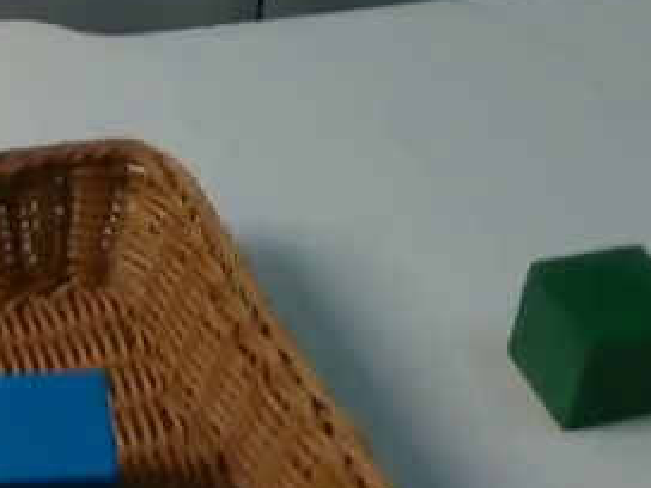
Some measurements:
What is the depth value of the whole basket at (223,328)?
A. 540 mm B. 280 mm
A.

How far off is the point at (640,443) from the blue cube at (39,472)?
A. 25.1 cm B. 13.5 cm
A.

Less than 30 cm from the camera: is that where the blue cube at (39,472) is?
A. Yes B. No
B.

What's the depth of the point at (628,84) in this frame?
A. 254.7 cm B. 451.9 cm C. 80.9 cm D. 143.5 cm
C.

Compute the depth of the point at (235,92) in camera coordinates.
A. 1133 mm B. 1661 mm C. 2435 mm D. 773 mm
D.

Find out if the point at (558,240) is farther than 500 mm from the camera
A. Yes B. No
A.

